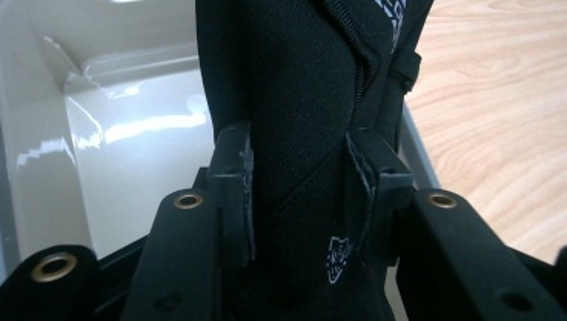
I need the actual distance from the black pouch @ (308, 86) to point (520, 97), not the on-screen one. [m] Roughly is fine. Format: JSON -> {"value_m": 0.33}
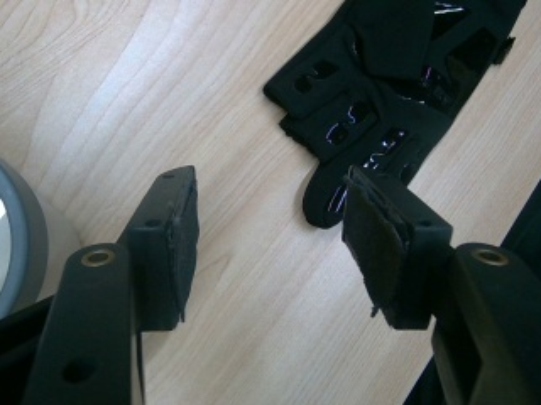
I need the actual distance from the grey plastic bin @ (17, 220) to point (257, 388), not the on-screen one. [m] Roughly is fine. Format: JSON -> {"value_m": 0.14}
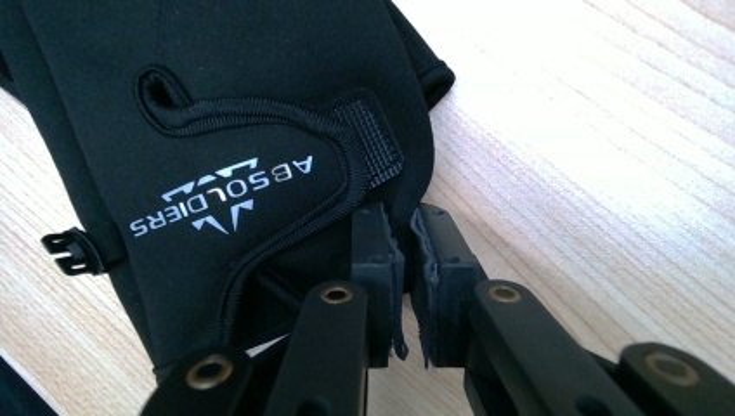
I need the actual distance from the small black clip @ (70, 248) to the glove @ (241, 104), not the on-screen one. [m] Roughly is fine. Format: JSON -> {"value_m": 0.05}
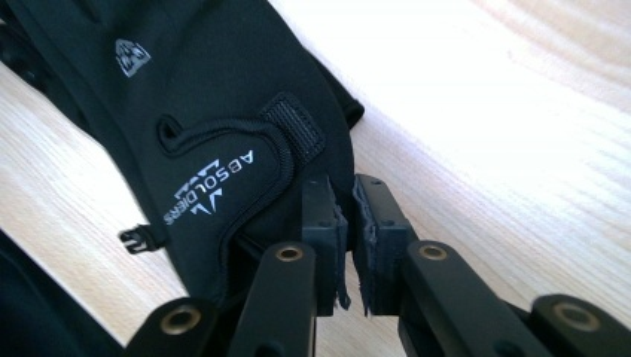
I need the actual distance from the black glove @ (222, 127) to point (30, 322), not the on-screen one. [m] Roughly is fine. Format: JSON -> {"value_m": 0.15}
